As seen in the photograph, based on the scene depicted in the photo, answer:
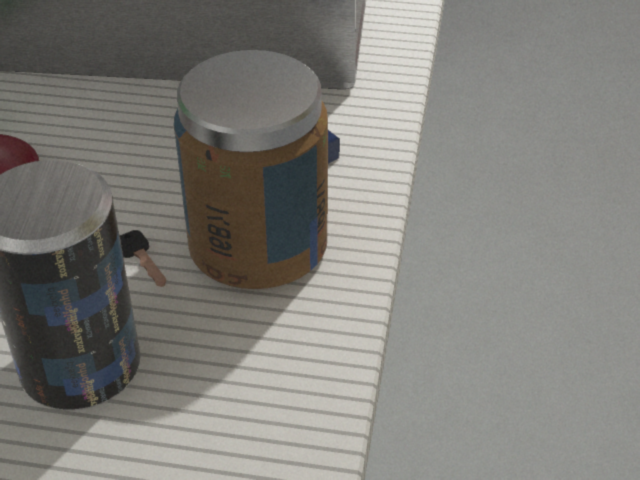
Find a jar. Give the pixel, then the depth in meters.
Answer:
(253,168), 0.560 meters

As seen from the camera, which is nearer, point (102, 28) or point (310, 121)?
point (310, 121)

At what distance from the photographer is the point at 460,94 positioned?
6.702ft

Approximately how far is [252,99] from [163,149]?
0.17m

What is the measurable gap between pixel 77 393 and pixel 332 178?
237 mm

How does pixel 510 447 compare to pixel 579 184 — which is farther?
pixel 579 184

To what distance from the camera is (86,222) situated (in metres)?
0.49

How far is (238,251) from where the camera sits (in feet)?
1.97

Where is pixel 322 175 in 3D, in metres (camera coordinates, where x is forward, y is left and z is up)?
(0.597, -0.001, 0.036)

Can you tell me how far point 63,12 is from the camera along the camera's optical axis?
2.431 ft

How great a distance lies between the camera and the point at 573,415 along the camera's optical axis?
58.21 inches

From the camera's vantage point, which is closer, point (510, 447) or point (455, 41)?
point (510, 447)

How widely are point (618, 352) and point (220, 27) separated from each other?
1.02m

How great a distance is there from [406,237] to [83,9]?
1.07m

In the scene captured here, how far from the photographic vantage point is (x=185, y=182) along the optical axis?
1.947 ft

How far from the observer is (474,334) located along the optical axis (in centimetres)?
159.0

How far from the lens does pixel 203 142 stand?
1.843ft

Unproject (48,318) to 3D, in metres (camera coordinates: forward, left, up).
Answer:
(0.511, 0.130, -0.038)
